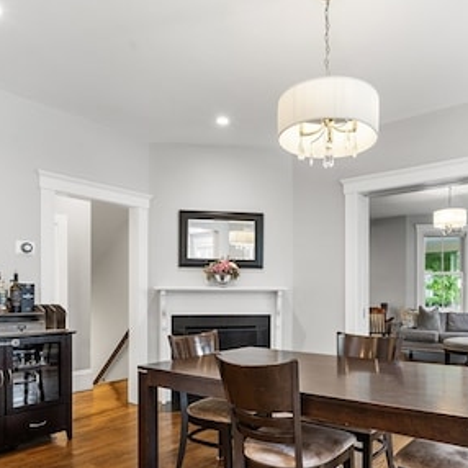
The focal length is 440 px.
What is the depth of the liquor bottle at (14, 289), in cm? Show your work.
Edges: (14, 272), (14, 312)
Actual size ≈ 30.4 cm
Size in the image = 312 - 272 = 40 px
Distance from the camera = focal length · actual size / size in the image = 440 · 30.4 / 40 = 334.4 cm
